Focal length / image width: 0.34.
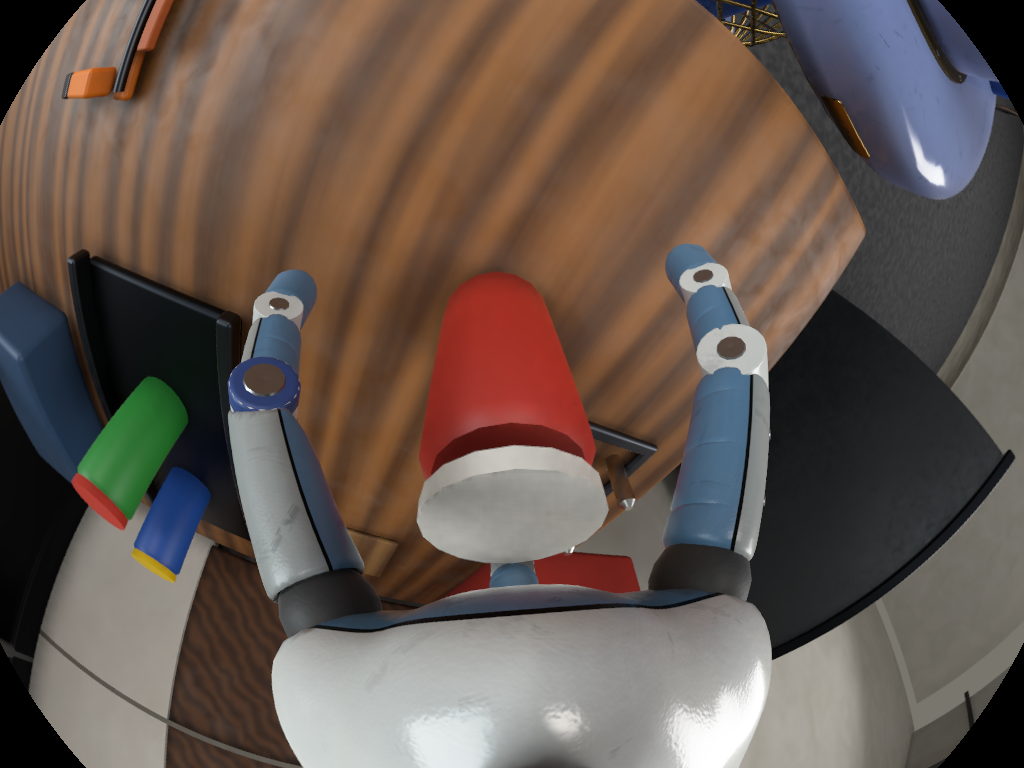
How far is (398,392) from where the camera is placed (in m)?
0.243

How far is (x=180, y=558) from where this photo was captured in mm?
221

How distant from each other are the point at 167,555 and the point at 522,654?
44.0cm

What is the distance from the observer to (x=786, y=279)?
0.204 m

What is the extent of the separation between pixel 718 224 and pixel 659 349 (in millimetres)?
100

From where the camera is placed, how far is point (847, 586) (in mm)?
541

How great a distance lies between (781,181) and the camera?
15.7 cm

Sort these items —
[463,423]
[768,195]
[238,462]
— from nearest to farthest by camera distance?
1. [238,462]
2. [463,423]
3. [768,195]

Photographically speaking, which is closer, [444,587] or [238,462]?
[238,462]

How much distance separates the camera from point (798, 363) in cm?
98.2

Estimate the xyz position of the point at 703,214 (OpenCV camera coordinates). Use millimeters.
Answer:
(120, -106, 176)

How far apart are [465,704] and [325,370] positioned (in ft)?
0.812

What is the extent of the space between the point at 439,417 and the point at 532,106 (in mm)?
159

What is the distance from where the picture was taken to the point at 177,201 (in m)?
0.130

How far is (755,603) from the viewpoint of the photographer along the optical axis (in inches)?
31.62

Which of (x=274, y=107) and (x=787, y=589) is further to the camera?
(x=787, y=589)

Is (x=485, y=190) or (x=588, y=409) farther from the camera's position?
(x=588, y=409)

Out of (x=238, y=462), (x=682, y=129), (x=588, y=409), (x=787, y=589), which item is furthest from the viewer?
(x=787, y=589)

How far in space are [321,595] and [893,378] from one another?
1.351 meters

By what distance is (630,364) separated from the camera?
0.244 m

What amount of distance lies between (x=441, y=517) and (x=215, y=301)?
0.231m

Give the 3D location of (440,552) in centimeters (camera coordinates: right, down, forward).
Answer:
(-9.3, 22.0, 40.8)

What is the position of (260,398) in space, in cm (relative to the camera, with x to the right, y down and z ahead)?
(-5.4, 0.3, 6.0)
